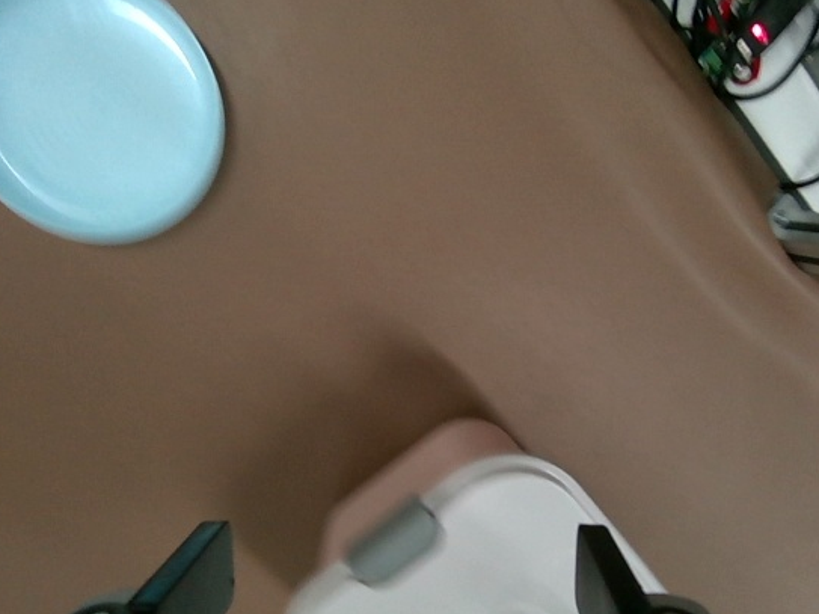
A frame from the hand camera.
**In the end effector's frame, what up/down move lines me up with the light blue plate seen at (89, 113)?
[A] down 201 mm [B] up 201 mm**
B

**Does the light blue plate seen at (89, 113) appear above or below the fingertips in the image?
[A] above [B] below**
A

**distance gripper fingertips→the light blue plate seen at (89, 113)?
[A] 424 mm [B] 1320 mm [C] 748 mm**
A

